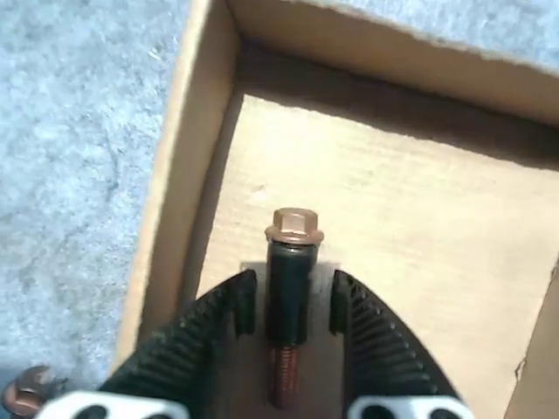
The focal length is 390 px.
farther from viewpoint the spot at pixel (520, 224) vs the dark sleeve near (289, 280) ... The spot at pixel (520, 224)
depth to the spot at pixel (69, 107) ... 14.1 cm
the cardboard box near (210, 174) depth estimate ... 14.4 cm
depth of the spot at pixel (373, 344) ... 9.7 cm
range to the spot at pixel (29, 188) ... 14.4 cm
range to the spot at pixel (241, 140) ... 14.4 cm
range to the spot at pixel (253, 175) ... 14.6 cm
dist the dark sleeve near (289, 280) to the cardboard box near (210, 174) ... 5.1 cm
